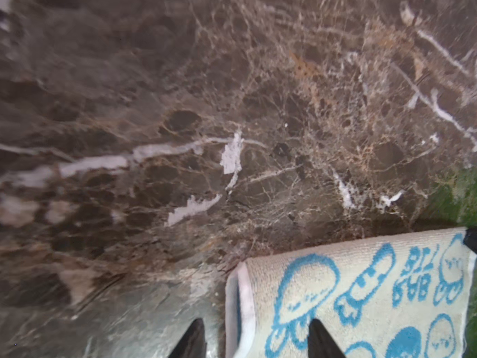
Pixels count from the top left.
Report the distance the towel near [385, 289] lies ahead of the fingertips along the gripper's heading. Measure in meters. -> approximately 0.068 m
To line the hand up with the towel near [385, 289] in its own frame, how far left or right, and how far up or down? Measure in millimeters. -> right: 101 mm, then down: 50 mm
